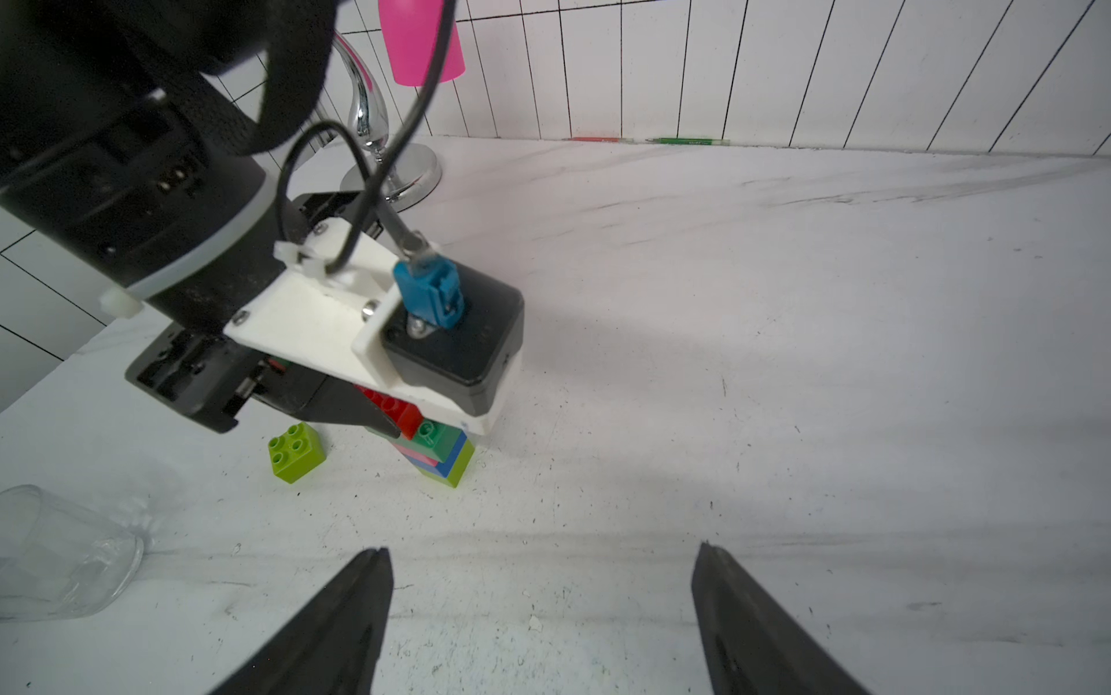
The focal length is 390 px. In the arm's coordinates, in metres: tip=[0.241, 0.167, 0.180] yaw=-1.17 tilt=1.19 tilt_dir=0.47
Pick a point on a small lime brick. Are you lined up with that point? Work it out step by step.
Small lime brick: pixel (295, 447)
Spot straight below the gripper: (593, 650)
Error right in the picture ≈ -0.224 m
Error up in the picture ≈ 0.122 m
Picture right, in the arm's axes = (cos(yaw), sin(yaw)) = (cos(-1.17), sin(-1.17)) = (0.390, -0.921)
Picture up, in the arm's axes = (-sin(yaw), cos(yaw)) = (0.921, 0.390)
Move = error right × picture right + error up × picture up = -0.224 × (0.390, -0.921) + 0.122 × (0.921, 0.390) = (0.025, 0.254) m
Target = tip + move = (0.241, 0.167) + (0.025, 0.254) = (0.266, 0.421) m
Length of the move = √(0.025² + 0.254²) = 0.255 m
Lined up (within 0.02 m)? 0.255 ≥ 0.02, so no
